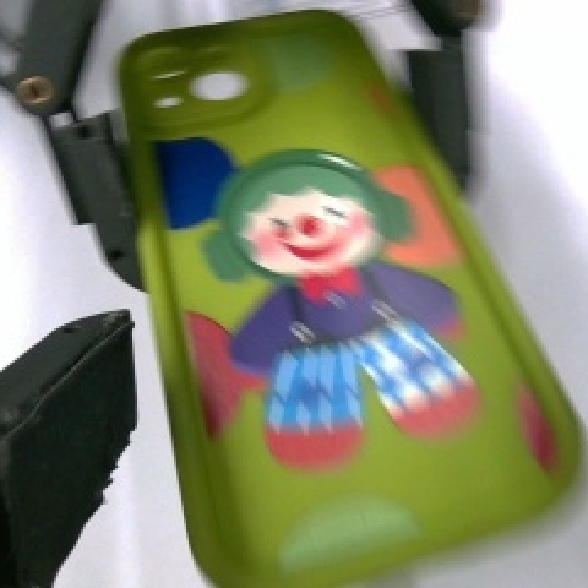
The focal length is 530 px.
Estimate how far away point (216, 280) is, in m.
0.105
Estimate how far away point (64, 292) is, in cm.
20.9
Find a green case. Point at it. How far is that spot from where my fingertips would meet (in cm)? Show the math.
Where the fingertips would meet: at (353, 334), depth ≈ 11.2 cm
Green case: at (373, 425), depth ≈ 9.2 cm
Ahead = object depth - fingertip depth = 9.2 - 11.2 = -2.0 cm
Right of the fingertips ≈ 0.2 cm
Down from the fingertips ≈ 1.4 cm
Total distance = √(ahead² + right² + down²) = √((-2.0)² + 0.2² + 1.4²) = 2.4 cm
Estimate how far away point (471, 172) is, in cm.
12.5
